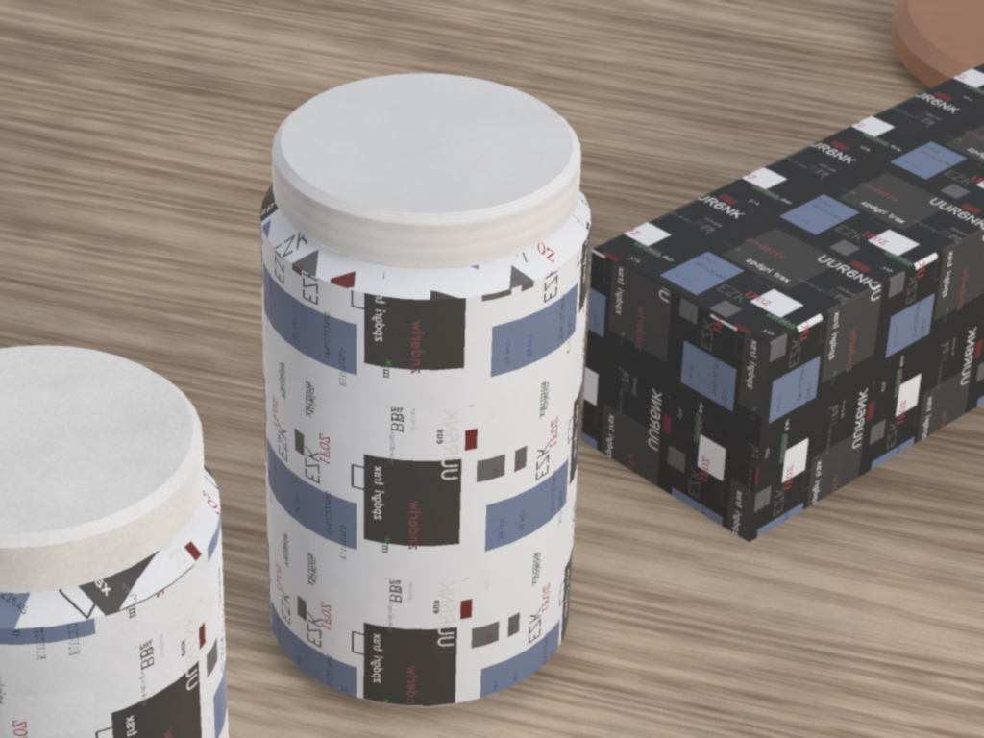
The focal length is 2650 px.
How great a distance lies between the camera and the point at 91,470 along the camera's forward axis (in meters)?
0.546

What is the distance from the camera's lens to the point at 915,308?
0.759 metres

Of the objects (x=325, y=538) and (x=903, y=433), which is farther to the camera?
(x=903, y=433)

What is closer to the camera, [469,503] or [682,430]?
[469,503]

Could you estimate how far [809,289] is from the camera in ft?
2.417

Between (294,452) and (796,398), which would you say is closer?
(294,452)

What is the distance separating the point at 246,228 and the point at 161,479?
353mm

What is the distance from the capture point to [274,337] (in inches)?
25.36

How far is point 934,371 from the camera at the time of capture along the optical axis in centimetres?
78.3

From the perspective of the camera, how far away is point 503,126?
0.641 metres

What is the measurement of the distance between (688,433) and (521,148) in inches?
5.81

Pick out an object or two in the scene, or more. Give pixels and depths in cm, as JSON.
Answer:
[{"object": "jar", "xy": [422, 385], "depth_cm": 62.5}]

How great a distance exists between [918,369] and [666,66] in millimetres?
258

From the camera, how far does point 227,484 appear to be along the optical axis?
2.517ft

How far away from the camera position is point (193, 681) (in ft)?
1.865

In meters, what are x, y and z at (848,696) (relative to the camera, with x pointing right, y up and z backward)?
(0.094, -0.086, -0.696)

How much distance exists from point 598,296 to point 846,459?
0.285 feet

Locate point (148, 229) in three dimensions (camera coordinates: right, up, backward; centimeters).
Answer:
(-11.5, 4.7, -88.8)
